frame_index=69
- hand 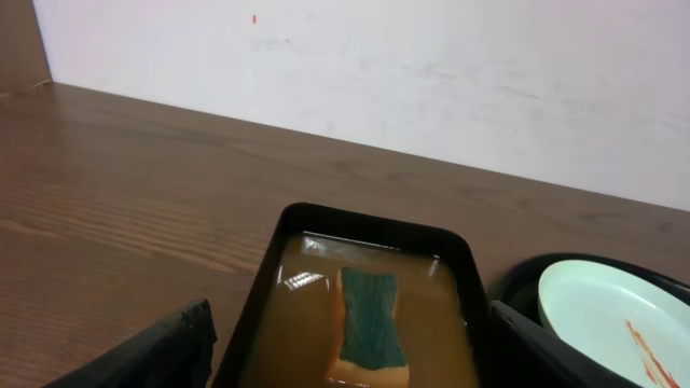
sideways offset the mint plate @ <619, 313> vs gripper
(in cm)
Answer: 27.3 cm right
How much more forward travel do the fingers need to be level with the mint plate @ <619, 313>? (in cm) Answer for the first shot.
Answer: About 19.0 cm
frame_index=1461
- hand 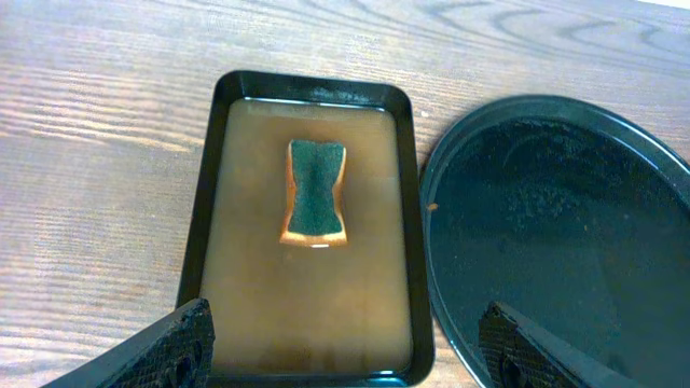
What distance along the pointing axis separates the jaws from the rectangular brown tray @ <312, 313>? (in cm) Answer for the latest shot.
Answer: About 14.4 cm
